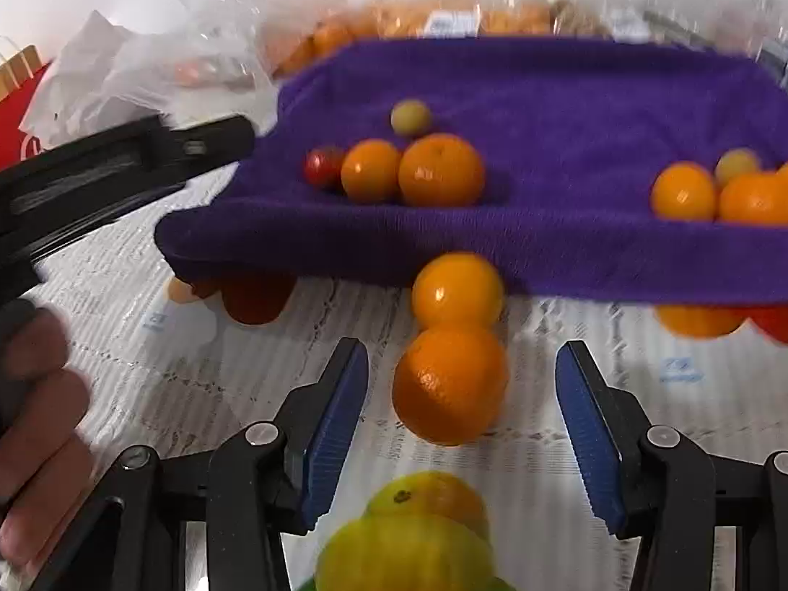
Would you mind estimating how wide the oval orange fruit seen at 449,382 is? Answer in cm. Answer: about 3.5 centimeters
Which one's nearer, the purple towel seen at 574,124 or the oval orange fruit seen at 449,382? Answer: the oval orange fruit
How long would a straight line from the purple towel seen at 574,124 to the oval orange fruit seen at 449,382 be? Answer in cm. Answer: about 20.2 centimeters
